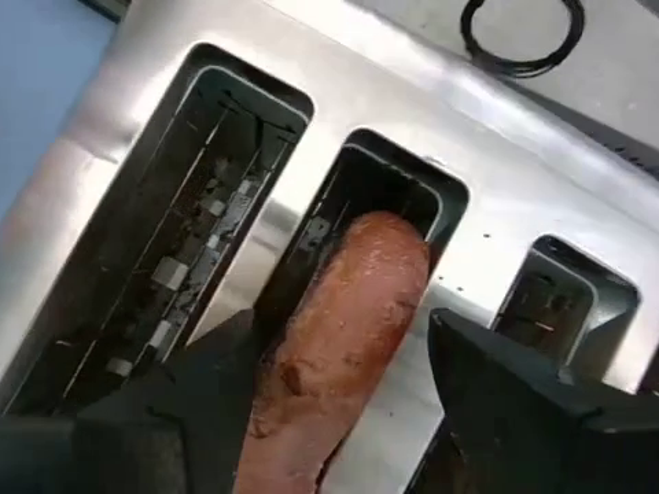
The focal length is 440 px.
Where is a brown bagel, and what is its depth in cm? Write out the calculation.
Pixel: (352, 316)
Edges: (283, 336), (375, 388)
Apparent size = √((375 − 283)² + (388 − 336)²) = 106 px
Actual size ≈ 2.8 cm
Depth = focal length × actual size / apparent size = 440 × 2.8 / 106 = 11.6 cm
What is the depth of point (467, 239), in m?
0.123
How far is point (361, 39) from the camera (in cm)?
12.5
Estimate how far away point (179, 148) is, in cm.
13.3
